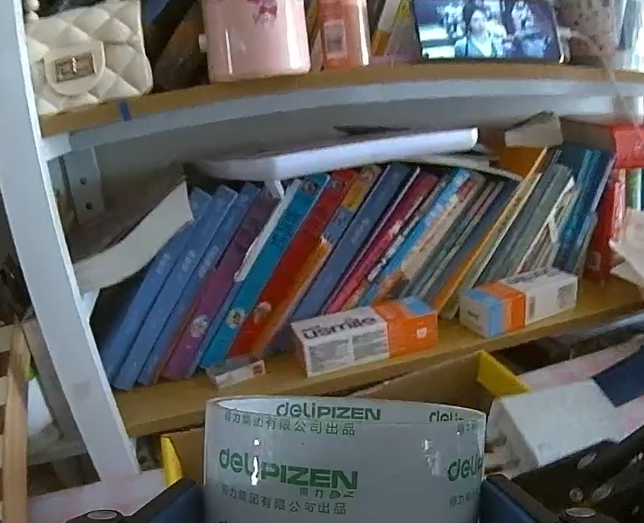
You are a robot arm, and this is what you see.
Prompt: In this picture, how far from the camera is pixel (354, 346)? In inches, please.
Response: around 21.4 inches

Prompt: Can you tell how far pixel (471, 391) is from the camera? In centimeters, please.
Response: around 39.1 centimeters

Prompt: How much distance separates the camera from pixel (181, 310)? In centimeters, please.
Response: around 54.7 centimeters

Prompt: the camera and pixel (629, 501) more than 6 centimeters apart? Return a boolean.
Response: true

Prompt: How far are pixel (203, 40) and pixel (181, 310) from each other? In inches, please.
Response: around 10.4 inches

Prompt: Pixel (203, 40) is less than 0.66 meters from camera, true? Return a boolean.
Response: true

